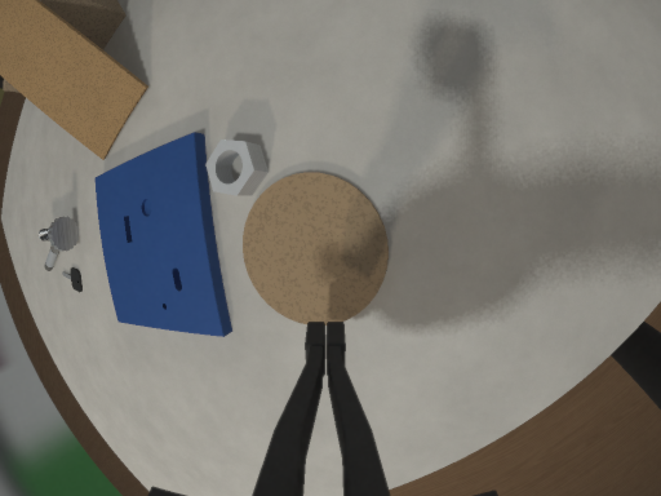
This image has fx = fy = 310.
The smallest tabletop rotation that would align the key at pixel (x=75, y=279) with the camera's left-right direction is 5 degrees.
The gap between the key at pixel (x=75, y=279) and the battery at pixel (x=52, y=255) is 2.2 centimeters.
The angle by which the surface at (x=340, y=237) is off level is 0 degrees.
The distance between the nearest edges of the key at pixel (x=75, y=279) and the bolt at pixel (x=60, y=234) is 2.9 centimeters.
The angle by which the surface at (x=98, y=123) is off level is 39 degrees.
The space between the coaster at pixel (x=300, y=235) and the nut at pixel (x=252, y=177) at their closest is 0.6 centimeters.
